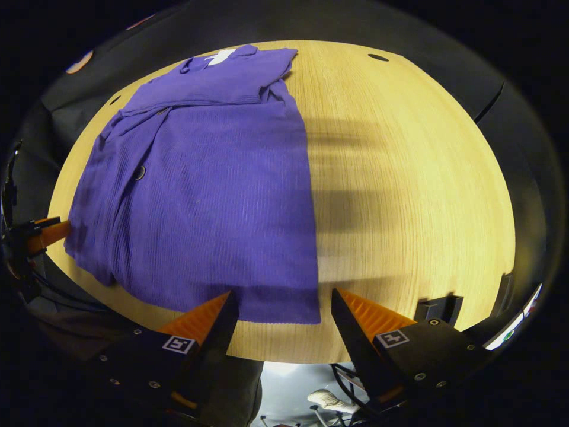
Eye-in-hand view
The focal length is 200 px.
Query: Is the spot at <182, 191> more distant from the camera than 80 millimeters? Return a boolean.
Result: true
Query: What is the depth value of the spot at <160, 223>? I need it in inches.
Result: 6.2 inches.
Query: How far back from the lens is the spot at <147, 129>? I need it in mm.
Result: 191 millimeters from the camera.
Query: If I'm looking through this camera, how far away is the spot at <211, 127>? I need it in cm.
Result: About 18.1 centimeters.
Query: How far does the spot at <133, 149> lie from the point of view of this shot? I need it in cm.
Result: Looks like 17.9 centimeters.
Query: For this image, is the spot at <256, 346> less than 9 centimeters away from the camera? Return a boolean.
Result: false
